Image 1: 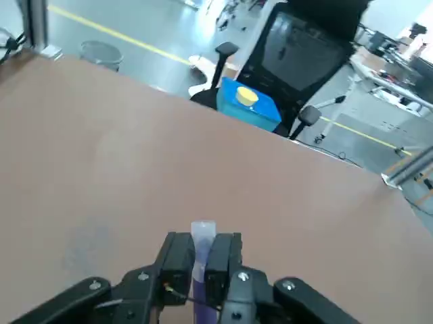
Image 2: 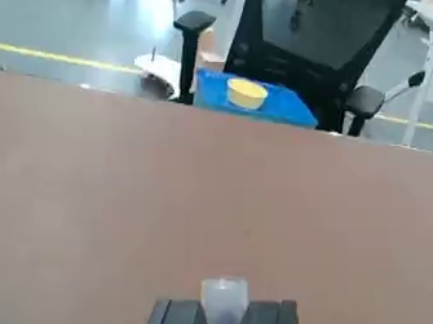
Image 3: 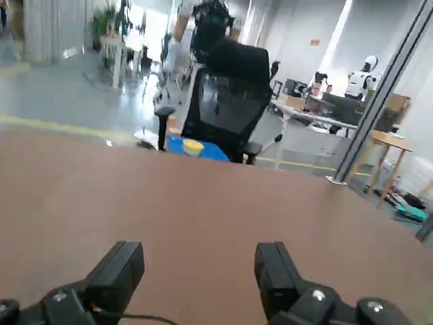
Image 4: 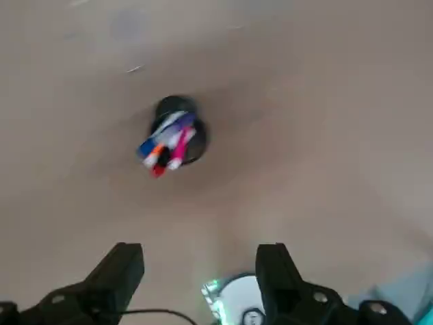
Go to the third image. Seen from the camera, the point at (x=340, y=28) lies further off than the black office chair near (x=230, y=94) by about 312 centimetres.
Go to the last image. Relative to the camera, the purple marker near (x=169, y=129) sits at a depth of 38 centimetres.
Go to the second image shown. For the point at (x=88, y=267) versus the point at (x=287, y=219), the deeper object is the point at (x=287, y=219).
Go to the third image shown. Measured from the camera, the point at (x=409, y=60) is 79 centimetres away.
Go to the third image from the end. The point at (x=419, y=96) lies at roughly 236 centimetres from the camera.
